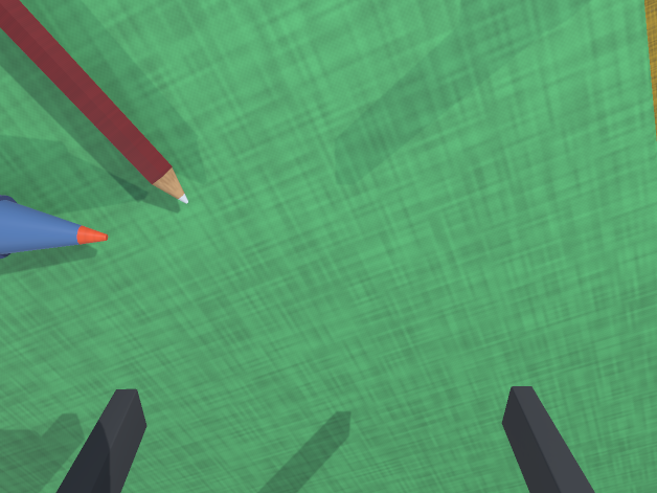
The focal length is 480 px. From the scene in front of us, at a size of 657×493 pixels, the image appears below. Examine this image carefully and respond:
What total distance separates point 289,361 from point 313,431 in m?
0.04

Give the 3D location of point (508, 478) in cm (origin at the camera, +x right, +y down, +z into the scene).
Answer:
(8.2, 10.5, 21.8)

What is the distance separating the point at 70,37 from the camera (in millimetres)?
121

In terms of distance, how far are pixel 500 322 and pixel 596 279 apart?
3.4 centimetres

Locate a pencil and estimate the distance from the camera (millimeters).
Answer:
(84, 92), 120 millimeters

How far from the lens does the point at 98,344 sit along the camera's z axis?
0.17 m

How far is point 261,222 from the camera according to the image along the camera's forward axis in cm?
14.9

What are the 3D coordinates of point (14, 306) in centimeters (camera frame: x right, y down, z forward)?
(-10.8, 2.1, 16.5)

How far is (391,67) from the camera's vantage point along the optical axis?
126 millimetres

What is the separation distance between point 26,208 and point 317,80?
0.297ft

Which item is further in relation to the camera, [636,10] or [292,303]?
[292,303]

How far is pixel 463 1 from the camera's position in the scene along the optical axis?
0.387 ft

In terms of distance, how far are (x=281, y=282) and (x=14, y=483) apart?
0.17 m

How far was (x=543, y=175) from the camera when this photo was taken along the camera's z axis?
0.14m

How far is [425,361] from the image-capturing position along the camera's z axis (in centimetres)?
18.0

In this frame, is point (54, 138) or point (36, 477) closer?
point (54, 138)

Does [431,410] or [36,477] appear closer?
[431,410]

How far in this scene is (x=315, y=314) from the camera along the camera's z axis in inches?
6.61
